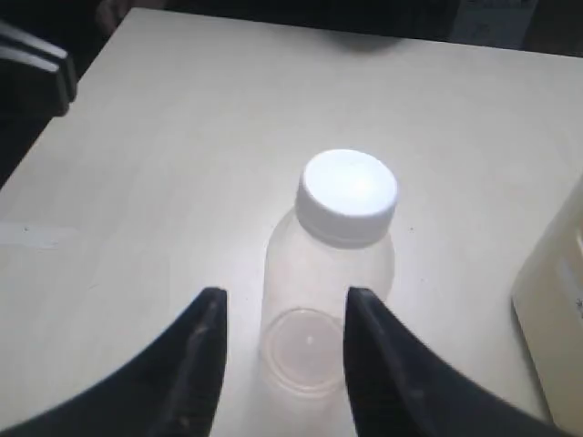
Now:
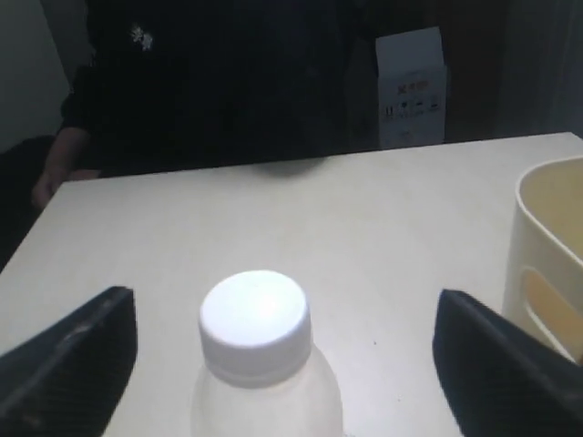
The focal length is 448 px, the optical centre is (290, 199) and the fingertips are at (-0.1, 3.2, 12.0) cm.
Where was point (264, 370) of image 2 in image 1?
[348, 235]
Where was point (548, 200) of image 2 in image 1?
out of view
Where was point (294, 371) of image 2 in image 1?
[371, 243]
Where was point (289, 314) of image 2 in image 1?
[381, 198]
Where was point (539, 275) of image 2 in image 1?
out of view
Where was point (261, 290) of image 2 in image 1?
[358, 170]
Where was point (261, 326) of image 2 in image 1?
[356, 201]
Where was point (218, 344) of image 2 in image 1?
[315, 205]
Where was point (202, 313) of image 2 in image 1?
[304, 177]
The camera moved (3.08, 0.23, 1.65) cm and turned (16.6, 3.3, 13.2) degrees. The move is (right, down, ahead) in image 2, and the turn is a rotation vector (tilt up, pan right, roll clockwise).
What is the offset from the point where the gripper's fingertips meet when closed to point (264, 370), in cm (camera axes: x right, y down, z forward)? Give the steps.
Match in image 1: (348, 235)
Lens distortion: small
Without the rotation = (348, 235) rotated by (-16.6, -3.3, -13.2) degrees = (347, 358)
Disparity in x = 347 - 264 = 83 px
Pixels from centre = 347 - 290 = 57 px
Depth = (focal length * move right - pixels from centre * move ahead) / disparity = (448 * 3.08 - 57 * 1.65) / 83 = (1379.84 - 94.05) / 83 = 1285.79 / 83 = 15.5 cm
Right of the camera = (x - centre x) * depth / focal length = (264 - 290) * 15.5 / 448 = -0.9 cm
Down from the camera = (y - centre y) * depth / focal length = (370 - 199) * 15.5 / 448 = 5.9 cm
From the fingertips = (right, down, depth) - fingertips = (-0.9, 5.9, 15.5) - (-0.1, 3.2, 12.0) = (-0.8, 2.7, 3.5) cm
Is that point where the fingertips would close? no
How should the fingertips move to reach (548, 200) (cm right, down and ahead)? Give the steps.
Match in image 1: out of view, so can't triangulate
Depth ≈ 27.2 cm
Right of the camera ≈ 15.5 cm
Down from the camera ≈ 0.1 cm
From the fingertips = (right, down, depth) - fingertips = (15.5, 0.1, 27.2) - (-0.1, 3.2, 12.0) = (15.6, -3.1, 15.2) cm
Is that point where the fingertips would close? no
